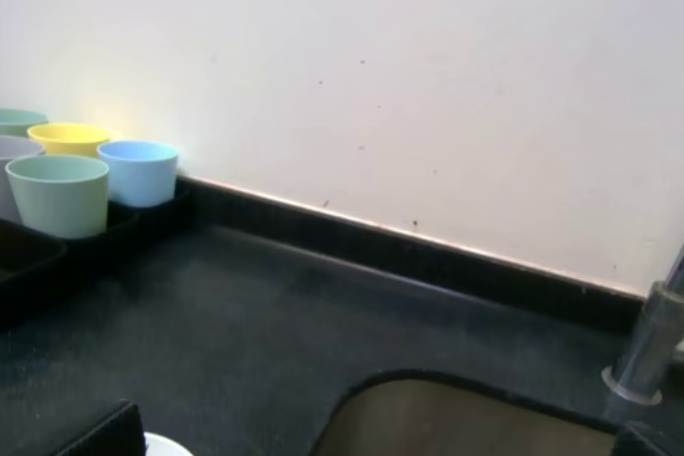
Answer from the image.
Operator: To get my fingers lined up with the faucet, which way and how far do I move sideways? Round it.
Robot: right: 9in
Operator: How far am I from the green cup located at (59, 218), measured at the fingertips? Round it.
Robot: roughly 16in
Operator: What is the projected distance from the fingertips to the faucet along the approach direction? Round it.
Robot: roughly 9in
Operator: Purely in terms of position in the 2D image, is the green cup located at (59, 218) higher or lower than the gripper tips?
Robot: higher
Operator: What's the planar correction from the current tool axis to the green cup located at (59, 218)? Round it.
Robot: left: 11in; down: 3in
